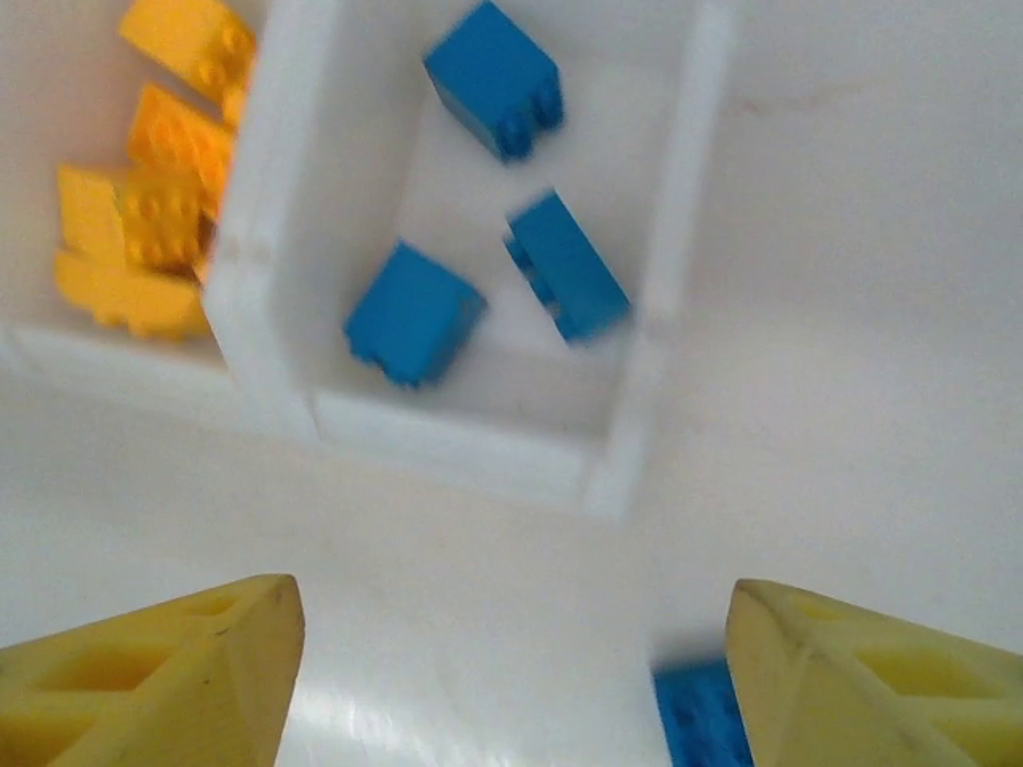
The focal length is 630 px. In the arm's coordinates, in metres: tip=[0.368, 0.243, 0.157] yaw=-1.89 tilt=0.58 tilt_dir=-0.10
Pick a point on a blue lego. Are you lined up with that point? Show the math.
Blue lego: at (499, 83)
Spot straight below the gripper: (571, 512)
Error right in the image ≈ -0.020 m
Error up in the image ≈ 0.148 m
Image right, in the arm's axes = (cos(yaw), sin(yaw)) = (cos(-1.89), sin(-1.89)) = (-0.314, -0.949)
Image up, in the arm's axes = (-sin(yaw), cos(yaw)) = (0.949, -0.314)
Move = error right · image right + error up · image up = -0.020 · (-0.314, -0.949) + 0.148 · (0.949, -0.314) = (0.147, -0.027) m
New position = tip + move = (0.368, 0.243) + (0.147, -0.027) = (0.515, 0.216) m
Distance to move = √(0.147² + (-0.027)²) = 0.149 m
Lined up (within 0.02 m)? 0.149 ≥ 0.02, so no
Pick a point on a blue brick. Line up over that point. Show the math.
Blue brick: at (552, 251)
Spot straight below the gripper: (571, 512)
Error right in the image ≈ -0.003 m
Error up in the image ≈ 0.089 m
Image right, in the arm's axes = (cos(yaw), sin(yaw)) = (cos(-1.89), sin(-1.89)) = (-0.314, -0.949)
Image up, in the arm's axes = (-sin(yaw), cos(yaw)) = (0.949, -0.314)
Move = error right · image right + error up · image up = -0.003 · (-0.314, -0.949) + 0.089 · (0.949, -0.314) = (0.085, -0.025) m
New position = tip + move = (0.368, 0.243) + (0.085, -0.025) = (0.453, 0.218) m
Distance to move = √(0.085² + (-0.025)²) = 0.089 m
Lined up before moving (within 0.02 m)? 0.089 ≥ 0.02, so no
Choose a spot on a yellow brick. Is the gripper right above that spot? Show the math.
Yellow brick: at (130, 216)
Spot straight below the gripper: (571, 512)
Error right in the image ≈ -0.154 m
Error up in the image ≈ 0.106 m
Image right, in the arm's axes = (cos(yaw), sin(yaw)) = (cos(-1.89), sin(-1.89)) = (-0.314, -0.949)
Image up, in the arm's axes = (-sin(yaw), cos(yaw)) = (0.949, -0.314)
Move = error right · image right + error up · image up = -0.154 · (-0.314, -0.949) + 0.106 · (0.949, -0.314) = (0.149, 0.113) m
New position = tip + move = (0.368, 0.243) + (0.149, 0.113) = (0.517, 0.356) m
Distance to move = √(0.149² + 0.113²) = 0.187 m
Lined up (within 0.02 m)? 0.187 ≥ 0.02, so no
